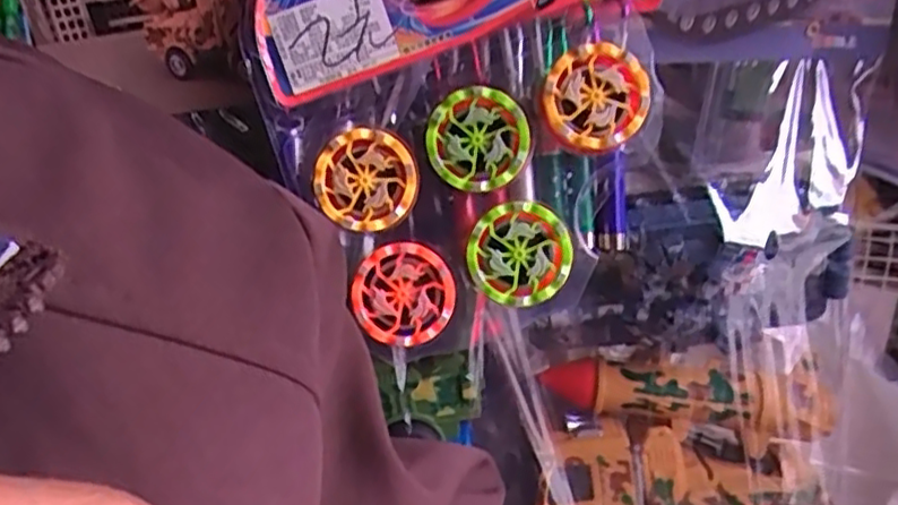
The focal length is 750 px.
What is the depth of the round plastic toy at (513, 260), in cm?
30.1
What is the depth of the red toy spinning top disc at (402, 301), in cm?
30.7
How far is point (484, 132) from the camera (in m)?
0.299
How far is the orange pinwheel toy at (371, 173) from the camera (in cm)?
31.0
